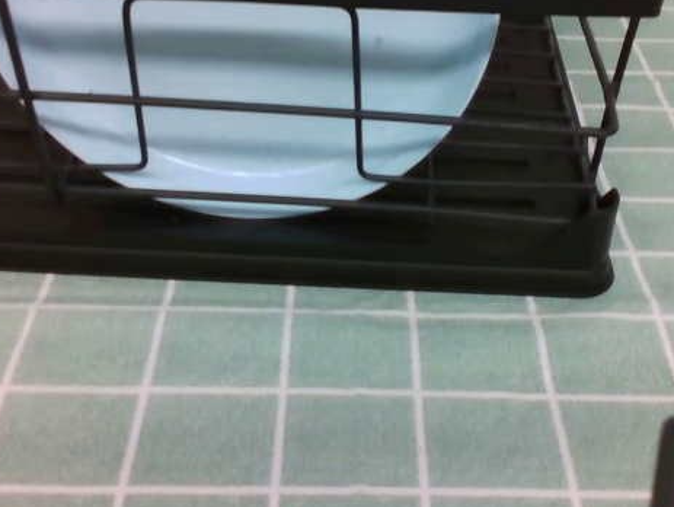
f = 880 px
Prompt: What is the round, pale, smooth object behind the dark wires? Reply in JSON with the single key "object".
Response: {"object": "plate"}

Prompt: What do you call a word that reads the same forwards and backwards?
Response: A word that reads the same in both directions is called a palindrome.

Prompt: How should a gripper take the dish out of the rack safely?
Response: Grip the rim gently and lift straight up.

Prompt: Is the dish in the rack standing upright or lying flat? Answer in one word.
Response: Upright

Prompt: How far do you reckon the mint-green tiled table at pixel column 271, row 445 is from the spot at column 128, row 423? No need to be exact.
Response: approx. 5 cm

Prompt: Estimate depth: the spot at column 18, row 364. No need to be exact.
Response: approx. 34 cm

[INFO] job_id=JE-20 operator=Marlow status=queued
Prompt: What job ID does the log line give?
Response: The log line gives the job ID as JE-20.

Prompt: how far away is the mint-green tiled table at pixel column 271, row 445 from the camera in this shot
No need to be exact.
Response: approx. 32 cm

